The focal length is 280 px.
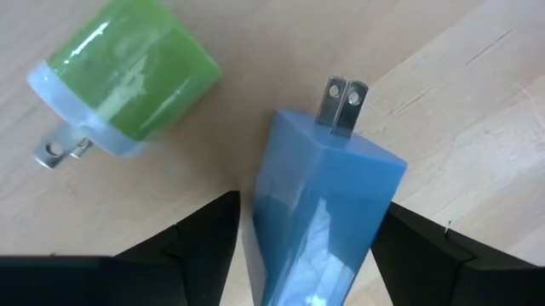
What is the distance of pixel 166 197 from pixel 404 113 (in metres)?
0.101

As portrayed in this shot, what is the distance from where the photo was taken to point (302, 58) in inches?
3.82

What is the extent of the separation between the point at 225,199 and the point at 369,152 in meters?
0.052

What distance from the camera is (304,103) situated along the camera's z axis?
0.338 feet

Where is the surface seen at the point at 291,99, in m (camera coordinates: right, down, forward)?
(0.006, -0.021, 0.101)

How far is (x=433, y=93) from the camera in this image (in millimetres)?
114

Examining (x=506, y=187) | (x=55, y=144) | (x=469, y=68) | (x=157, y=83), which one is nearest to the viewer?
(x=157, y=83)

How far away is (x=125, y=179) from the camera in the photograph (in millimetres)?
98

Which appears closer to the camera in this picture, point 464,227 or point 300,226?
point 300,226

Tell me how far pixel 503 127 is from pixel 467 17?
0.058 meters

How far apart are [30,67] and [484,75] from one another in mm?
166

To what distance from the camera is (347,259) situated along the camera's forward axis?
77mm

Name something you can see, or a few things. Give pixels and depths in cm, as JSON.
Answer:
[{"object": "blue blocky plastic plug adapter", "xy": [319, 204], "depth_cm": 6.9}, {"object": "green rounded plug adapter", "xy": [123, 72], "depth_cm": 6.0}]

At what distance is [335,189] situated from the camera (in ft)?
0.224

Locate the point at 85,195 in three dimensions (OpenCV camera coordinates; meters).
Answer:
(-0.067, 0.014, 0.096)

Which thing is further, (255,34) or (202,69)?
(255,34)

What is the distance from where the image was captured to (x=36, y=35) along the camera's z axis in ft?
0.255

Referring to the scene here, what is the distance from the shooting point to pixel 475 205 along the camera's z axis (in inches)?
5.65
